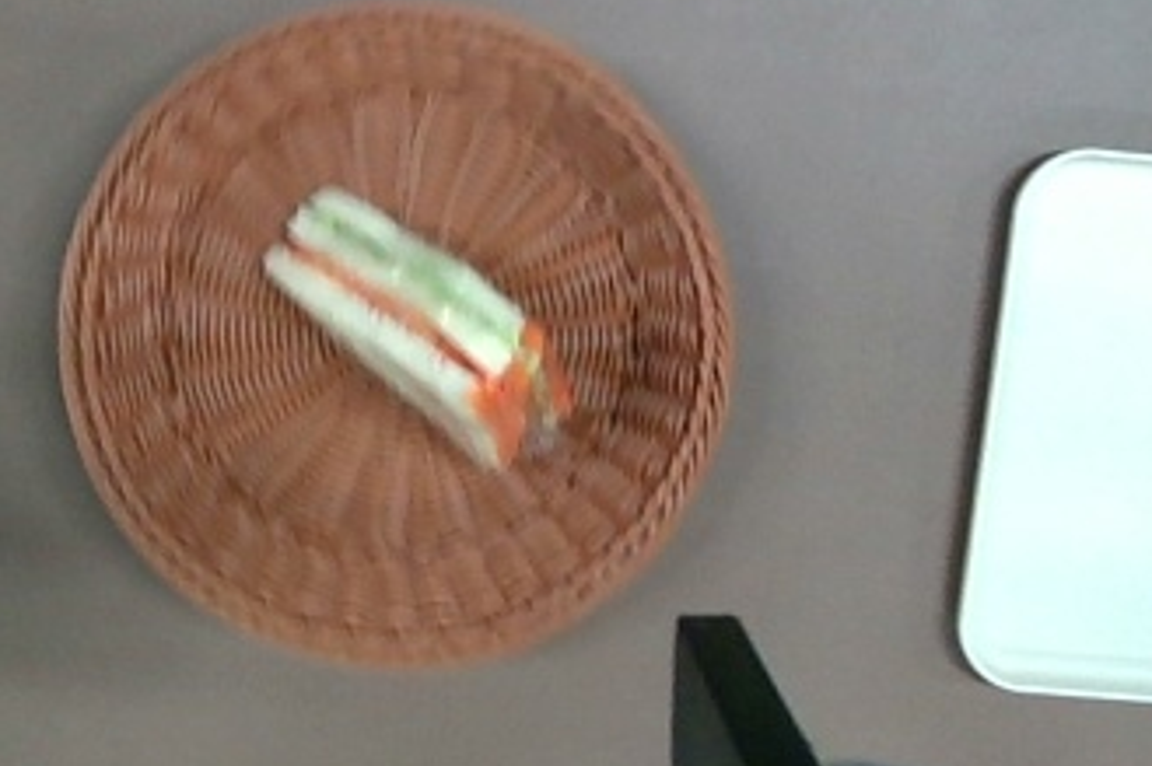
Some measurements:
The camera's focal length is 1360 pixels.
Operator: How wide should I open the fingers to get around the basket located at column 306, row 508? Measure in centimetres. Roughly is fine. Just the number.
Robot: 29
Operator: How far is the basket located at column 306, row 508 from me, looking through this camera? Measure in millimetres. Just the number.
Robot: 638
